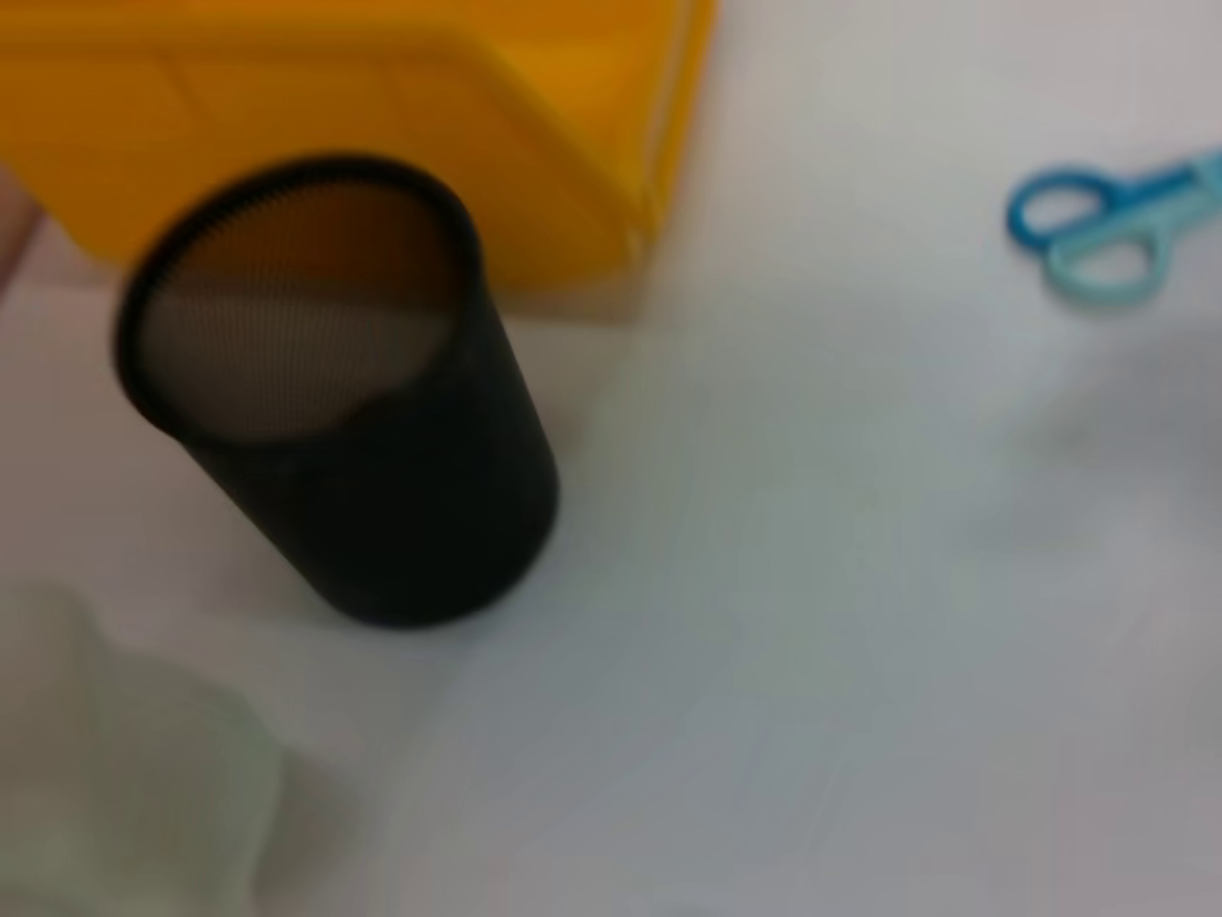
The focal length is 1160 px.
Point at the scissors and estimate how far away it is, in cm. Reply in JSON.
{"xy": [1142, 211], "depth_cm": 34.9}
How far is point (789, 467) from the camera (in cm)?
33.0
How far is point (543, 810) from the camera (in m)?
0.292
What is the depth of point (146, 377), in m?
0.257
